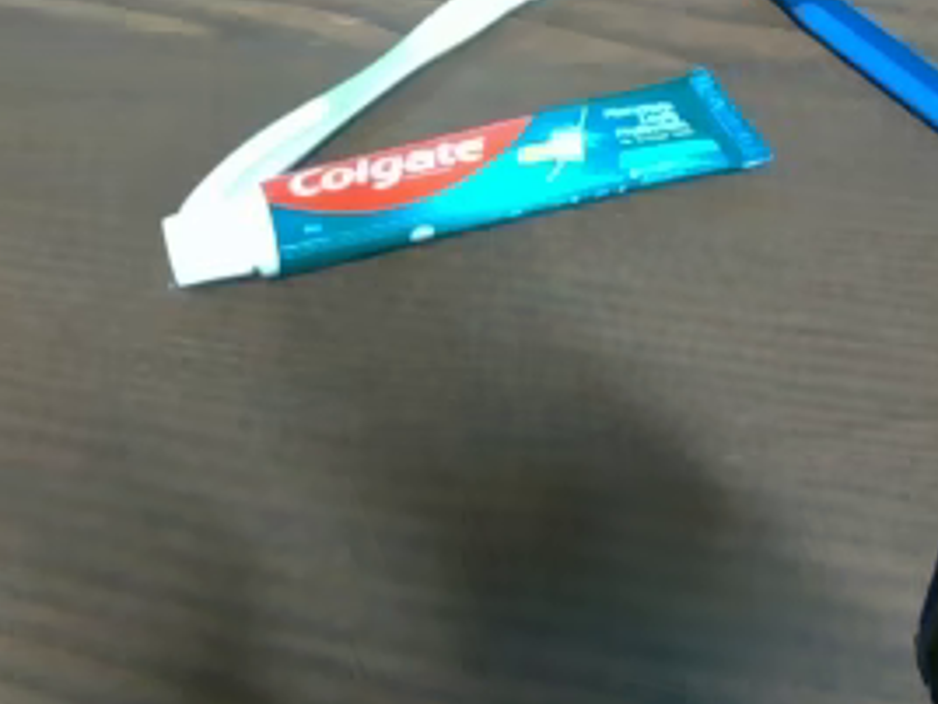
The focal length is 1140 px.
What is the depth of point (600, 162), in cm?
27.0
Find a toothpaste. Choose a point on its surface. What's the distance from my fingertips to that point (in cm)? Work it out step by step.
Where the fingertips would meet: at (347, 592), depth ≈ 9.5 cm
Toothpaste: at (642, 138), depth ≈ 27.5 cm
Forward = object depth - fingertip depth = 27.5 - 9.5 = 18.0 cm
Right of the fingertips ≈ 7.0 cm
Down from the fingertips ≈ -4.6 cm
Distance = √(forward² + right² + down²) = √(18.0² + 7.0² + (-4.6)²) = 19.9 cm
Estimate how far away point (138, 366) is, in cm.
25.2
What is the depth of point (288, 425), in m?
0.242
